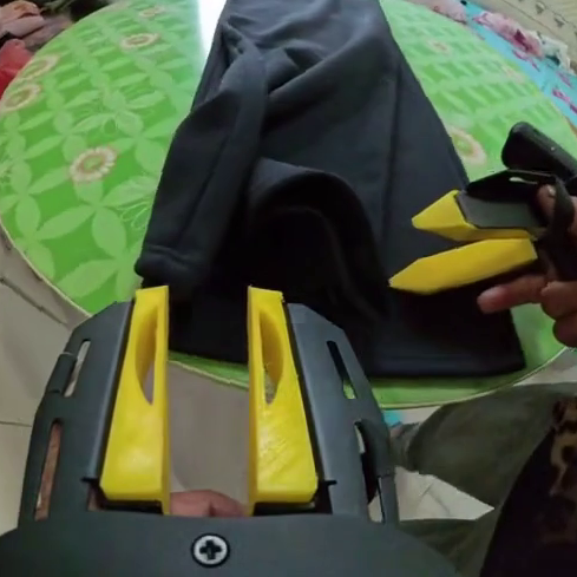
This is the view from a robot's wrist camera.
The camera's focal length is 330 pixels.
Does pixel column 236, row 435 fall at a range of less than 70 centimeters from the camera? No
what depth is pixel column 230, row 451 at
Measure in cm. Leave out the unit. 90.7
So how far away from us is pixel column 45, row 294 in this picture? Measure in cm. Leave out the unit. 105.2
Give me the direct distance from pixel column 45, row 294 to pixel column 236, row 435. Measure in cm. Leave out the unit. 90.8
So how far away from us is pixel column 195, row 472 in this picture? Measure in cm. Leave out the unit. 85.2
